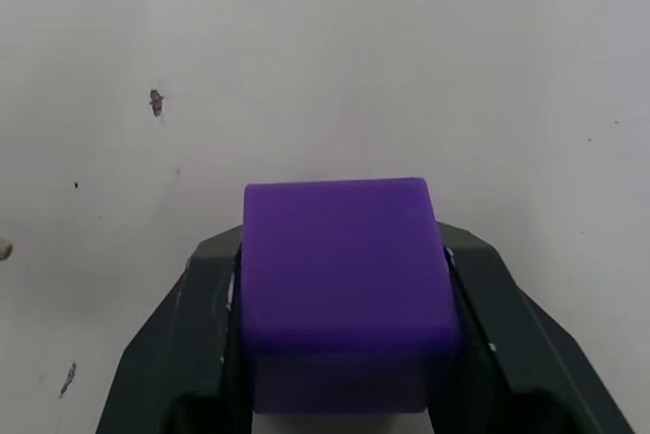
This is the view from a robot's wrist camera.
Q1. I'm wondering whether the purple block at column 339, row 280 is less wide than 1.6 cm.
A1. No

